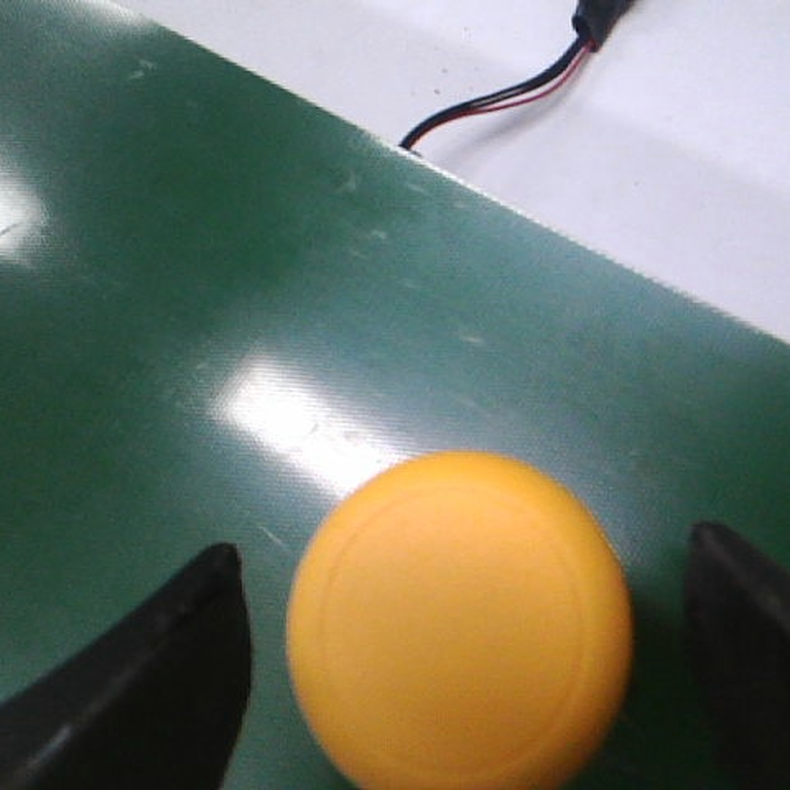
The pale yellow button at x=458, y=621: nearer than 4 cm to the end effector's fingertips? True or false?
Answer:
true
